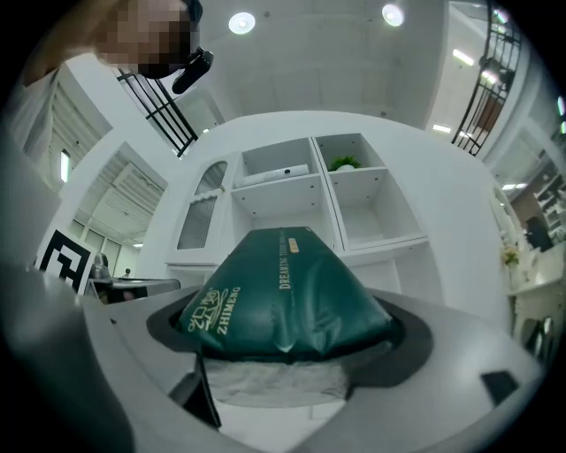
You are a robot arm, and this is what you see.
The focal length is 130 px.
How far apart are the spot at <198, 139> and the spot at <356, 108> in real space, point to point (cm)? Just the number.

387.6

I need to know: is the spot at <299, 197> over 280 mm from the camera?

yes

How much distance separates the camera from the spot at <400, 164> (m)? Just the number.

0.723

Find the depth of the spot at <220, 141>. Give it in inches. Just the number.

61.5

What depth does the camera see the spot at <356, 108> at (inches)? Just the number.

102.5

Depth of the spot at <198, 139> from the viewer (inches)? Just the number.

78.5

